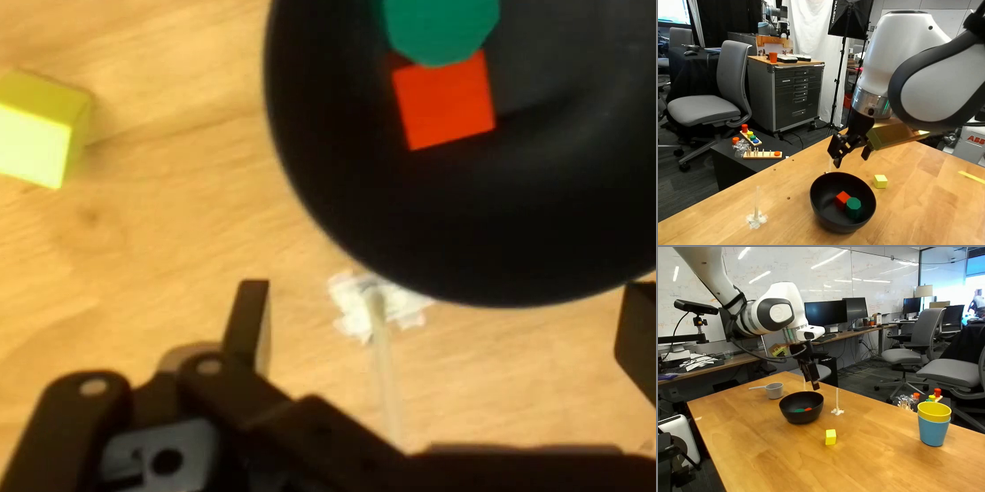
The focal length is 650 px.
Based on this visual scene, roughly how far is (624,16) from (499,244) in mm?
99

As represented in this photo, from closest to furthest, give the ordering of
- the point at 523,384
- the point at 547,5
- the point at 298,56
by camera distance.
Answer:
the point at 298,56 → the point at 547,5 → the point at 523,384

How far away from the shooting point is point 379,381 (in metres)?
0.35

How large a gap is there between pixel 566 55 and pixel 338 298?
150 millimetres

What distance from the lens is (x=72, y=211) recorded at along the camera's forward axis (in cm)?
29.5

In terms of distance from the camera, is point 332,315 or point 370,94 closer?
point 370,94

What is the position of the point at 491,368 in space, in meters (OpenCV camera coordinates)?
(0.086, 0.065, 0.347)

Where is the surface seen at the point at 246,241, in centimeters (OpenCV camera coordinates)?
(-3.9, -0.2, 30.5)

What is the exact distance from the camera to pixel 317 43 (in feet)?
0.75

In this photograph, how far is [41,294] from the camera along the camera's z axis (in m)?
0.32

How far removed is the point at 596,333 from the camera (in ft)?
1.10

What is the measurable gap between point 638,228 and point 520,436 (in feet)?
0.57

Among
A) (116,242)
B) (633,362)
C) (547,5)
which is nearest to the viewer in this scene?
(633,362)

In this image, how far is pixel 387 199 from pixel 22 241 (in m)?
0.17

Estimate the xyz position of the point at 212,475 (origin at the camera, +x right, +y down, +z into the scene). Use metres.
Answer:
(-0.021, 0.041, 0.118)

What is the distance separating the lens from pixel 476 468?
9.2 cm

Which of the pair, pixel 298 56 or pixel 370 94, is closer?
pixel 298 56

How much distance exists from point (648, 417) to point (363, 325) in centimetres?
17.3

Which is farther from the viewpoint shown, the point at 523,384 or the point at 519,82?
the point at 523,384

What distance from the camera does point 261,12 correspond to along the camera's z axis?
0.823 feet

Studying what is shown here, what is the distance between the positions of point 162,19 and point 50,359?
19.1cm

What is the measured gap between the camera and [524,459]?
0.314 feet

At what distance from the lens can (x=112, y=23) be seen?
0.25 m
